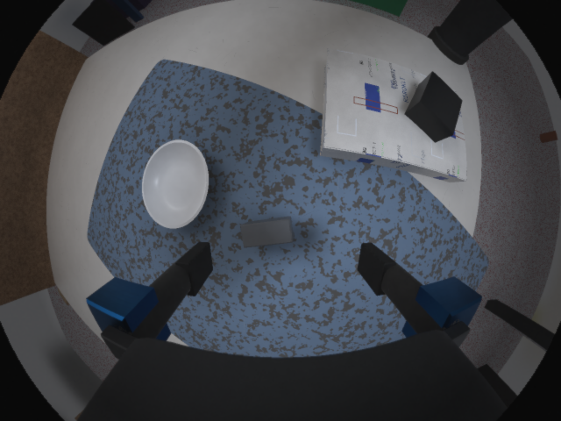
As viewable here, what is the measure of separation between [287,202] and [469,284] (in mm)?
332

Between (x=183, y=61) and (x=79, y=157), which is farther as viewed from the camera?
(x=79, y=157)

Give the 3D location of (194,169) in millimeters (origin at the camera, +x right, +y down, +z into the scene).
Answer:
(-103, -49, 204)

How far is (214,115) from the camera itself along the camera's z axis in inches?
7.96

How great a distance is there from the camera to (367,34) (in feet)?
0.572

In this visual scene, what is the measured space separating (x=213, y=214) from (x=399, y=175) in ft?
0.728

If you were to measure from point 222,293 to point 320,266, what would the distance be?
0.415 ft

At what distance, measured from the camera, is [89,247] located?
0.806 ft

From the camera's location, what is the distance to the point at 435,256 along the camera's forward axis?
0.605ft

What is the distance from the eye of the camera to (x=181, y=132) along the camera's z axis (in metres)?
0.208

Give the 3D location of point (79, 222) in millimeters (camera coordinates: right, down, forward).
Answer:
(-457, 27, 248)

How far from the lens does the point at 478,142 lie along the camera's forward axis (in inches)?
6.51

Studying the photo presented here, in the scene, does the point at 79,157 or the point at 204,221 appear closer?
the point at 204,221

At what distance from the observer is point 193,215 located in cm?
19.0

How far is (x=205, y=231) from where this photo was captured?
0.211 metres

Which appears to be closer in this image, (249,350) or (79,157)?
(249,350)

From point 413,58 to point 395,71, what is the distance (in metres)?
0.108

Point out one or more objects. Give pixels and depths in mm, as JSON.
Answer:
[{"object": "block", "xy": [267, 231], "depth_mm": 170}, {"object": "bowl", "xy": [175, 183], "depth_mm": 207}, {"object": "book", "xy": [381, 119], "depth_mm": 153}]
